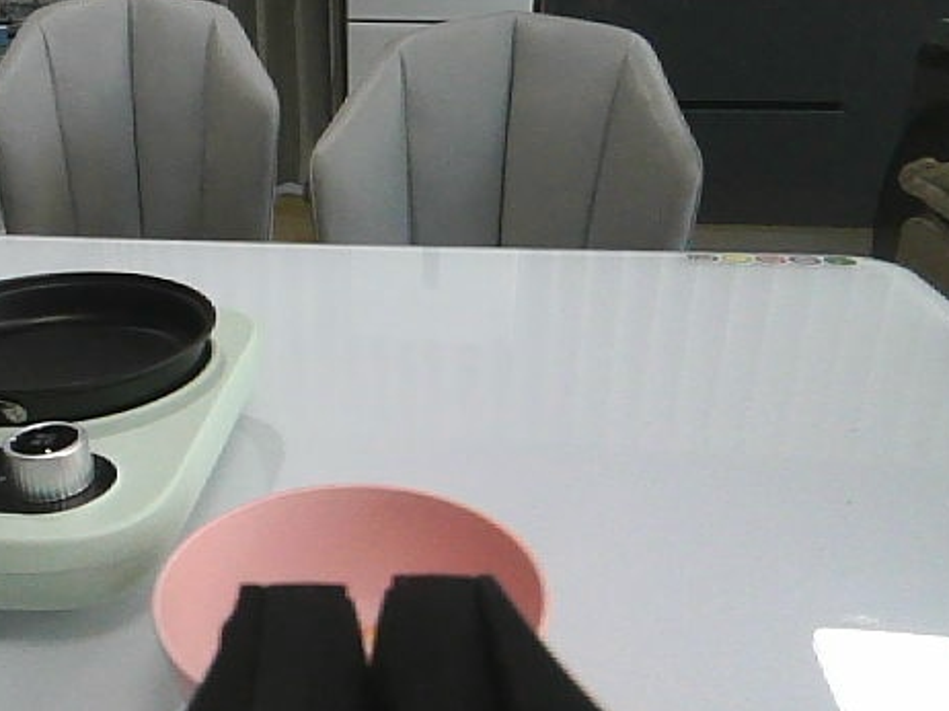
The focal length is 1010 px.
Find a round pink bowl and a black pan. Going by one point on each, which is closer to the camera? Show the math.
Round pink bowl: pixel (354, 537), depth ≈ 39.0 cm
Black pan: pixel (85, 344), depth ≈ 54.6 cm
Comparison: 39.0 < 54.6
Answer: round pink bowl
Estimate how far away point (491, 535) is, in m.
0.37
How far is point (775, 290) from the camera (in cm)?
78.7
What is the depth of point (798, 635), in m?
0.40
